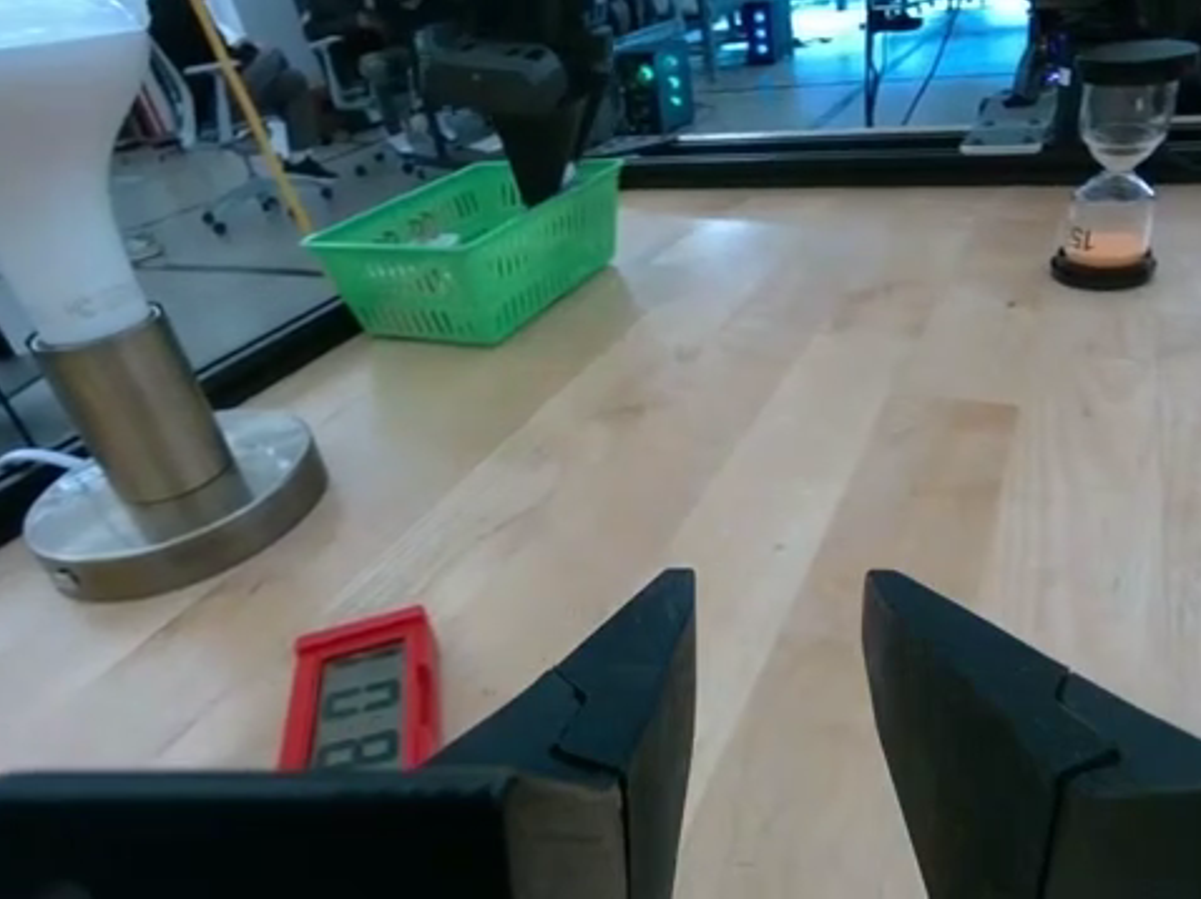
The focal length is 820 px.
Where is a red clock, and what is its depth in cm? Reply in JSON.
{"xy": [360, 714], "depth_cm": 19.7}
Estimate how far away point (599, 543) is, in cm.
26.2
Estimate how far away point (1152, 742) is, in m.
0.062
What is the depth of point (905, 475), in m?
0.273
